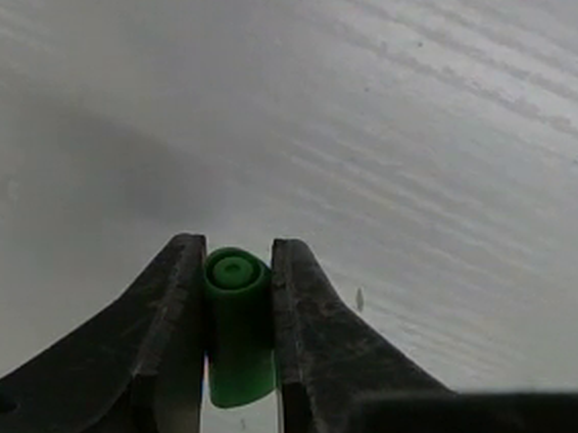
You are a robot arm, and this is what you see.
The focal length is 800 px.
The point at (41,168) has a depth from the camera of 16.8 cm.
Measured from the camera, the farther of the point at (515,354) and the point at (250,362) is the point at (515,354).
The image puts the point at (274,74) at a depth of 17.1 cm.
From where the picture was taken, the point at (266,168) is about 17.8 cm away.
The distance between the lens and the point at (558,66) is 18.4 cm.
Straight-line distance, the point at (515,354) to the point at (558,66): 7.4 cm.
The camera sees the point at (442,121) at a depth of 18.2 cm.
